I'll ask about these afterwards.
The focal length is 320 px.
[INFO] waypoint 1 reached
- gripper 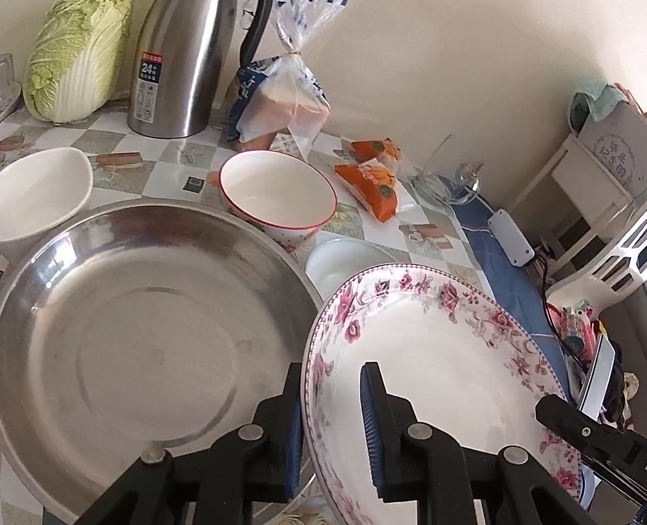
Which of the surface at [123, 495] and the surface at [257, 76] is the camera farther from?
The surface at [257, 76].

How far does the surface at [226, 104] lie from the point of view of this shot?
~415 millimetres.

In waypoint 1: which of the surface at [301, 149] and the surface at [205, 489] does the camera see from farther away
The surface at [301, 149].

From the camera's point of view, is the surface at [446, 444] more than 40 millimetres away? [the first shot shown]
Yes.

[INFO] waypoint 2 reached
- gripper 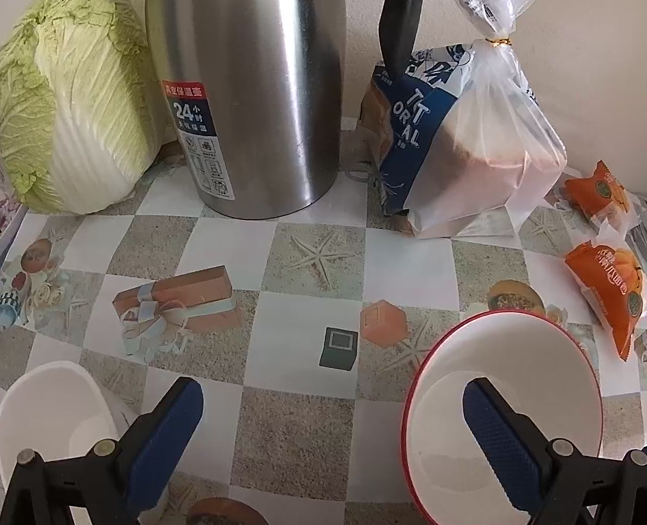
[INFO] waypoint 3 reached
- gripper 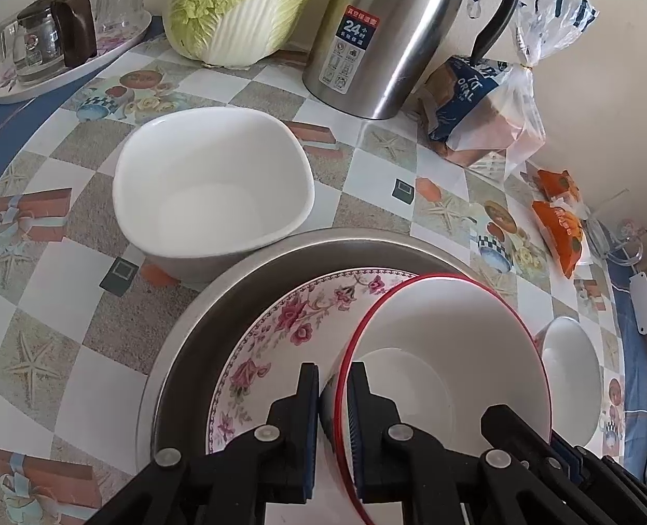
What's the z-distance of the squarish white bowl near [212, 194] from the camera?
~225 millimetres.

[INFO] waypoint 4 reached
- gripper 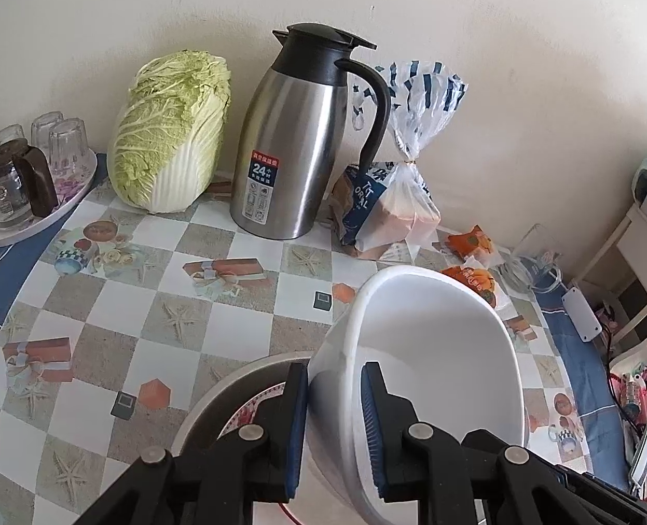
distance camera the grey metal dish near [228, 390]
~210 millimetres.

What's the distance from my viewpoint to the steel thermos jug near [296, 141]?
~342 millimetres.

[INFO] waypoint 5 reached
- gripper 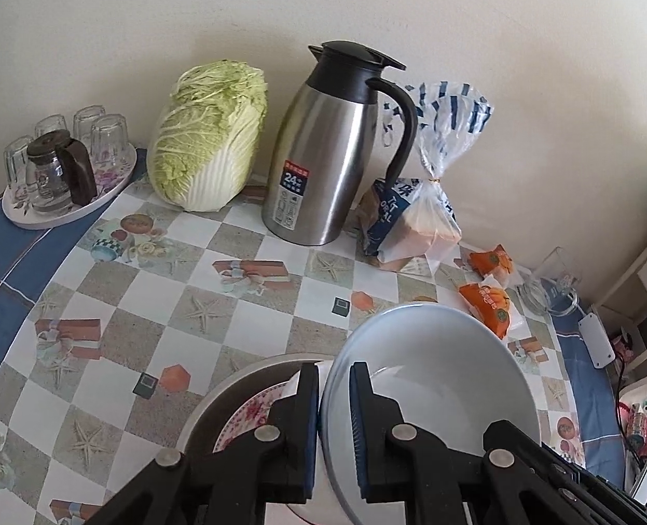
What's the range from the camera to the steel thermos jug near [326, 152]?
~366 millimetres.

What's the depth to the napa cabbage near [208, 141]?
~338 millimetres.

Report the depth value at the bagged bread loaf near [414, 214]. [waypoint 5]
~390 millimetres.

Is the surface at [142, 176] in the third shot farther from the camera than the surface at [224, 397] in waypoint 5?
No.

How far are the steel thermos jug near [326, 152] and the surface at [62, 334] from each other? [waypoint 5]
~372 millimetres.

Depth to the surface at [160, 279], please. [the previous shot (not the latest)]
~325 millimetres.

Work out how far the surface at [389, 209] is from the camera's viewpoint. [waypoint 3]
~271 millimetres.

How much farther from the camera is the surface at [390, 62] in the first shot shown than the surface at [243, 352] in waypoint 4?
163 millimetres.

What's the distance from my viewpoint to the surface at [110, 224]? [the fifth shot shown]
~379 millimetres.

